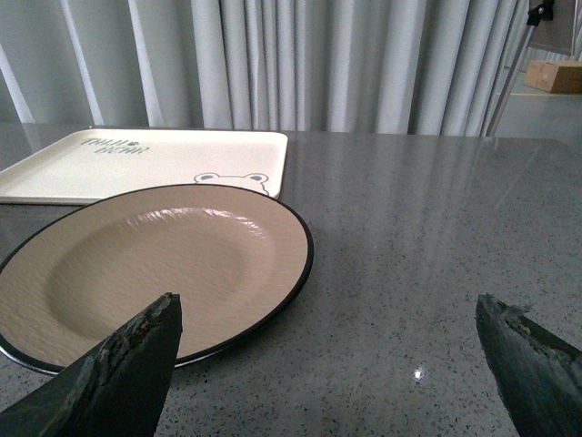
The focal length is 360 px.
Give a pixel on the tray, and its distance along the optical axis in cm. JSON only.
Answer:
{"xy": [136, 165], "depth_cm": 54.5}

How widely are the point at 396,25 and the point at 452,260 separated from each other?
46.9cm

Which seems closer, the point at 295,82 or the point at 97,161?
the point at 97,161

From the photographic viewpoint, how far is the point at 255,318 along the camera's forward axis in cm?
22.0

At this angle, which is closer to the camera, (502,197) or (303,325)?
(303,325)

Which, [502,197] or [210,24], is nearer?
[502,197]

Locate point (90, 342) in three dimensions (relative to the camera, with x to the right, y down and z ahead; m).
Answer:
(-0.119, 0.071, 0.212)

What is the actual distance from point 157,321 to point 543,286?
0.346 m

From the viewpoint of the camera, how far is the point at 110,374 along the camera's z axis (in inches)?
2.67

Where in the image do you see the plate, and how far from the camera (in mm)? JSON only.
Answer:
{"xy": [136, 263], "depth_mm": 306}

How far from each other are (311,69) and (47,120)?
1.837ft

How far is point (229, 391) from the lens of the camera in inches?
8.82

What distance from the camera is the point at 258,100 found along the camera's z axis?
677 millimetres

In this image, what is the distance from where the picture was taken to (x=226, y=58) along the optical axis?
0.658 meters

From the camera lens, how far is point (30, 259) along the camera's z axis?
26.4 cm

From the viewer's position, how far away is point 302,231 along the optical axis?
0.298 m

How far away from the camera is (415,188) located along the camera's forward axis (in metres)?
0.487

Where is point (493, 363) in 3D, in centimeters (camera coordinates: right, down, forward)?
(5.2, 3.6, 9.2)

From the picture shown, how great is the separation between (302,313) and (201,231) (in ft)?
0.423
